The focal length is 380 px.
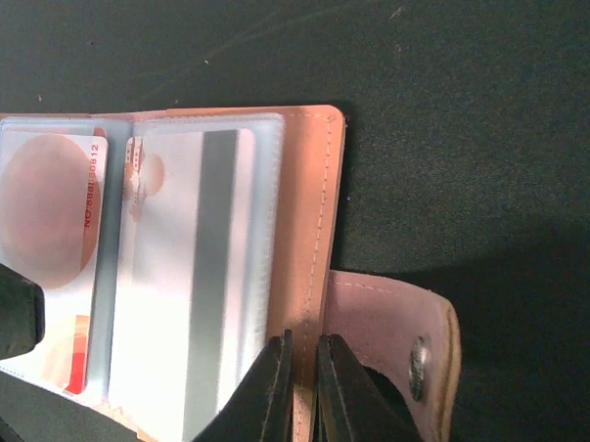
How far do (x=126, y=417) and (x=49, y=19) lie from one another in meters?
0.160

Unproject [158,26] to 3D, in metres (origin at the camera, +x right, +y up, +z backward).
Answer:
(-0.047, 0.066, -0.130)

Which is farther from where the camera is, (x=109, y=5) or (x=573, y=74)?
(x=109, y=5)

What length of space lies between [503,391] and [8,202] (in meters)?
0.166

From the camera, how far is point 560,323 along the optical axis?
3.02 inches

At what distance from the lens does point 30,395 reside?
155mm

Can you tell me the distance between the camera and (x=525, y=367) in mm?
79

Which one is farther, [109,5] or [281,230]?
[109,5]

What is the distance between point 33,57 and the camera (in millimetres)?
163

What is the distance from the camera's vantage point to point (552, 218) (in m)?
0.078

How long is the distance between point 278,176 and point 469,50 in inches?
2.06

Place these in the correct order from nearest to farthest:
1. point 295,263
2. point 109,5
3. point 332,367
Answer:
point 332,367 < point 295,263 < point 109,5

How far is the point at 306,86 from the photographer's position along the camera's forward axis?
0.342ft

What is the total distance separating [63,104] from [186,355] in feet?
0.380

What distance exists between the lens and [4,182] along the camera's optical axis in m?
0.140

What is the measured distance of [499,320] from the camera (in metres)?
0.081

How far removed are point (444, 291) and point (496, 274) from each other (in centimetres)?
1.1

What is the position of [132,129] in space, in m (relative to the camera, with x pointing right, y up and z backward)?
(-0.052, 0.029, -0.122)

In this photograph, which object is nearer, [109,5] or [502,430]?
[502,430]

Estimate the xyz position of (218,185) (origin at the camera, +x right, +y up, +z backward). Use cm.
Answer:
(-2.0, 0.9, -10.0)

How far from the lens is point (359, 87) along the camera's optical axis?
0.098 m

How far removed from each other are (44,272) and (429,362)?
125 mm

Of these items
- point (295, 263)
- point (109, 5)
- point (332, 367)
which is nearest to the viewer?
point (332, 367)
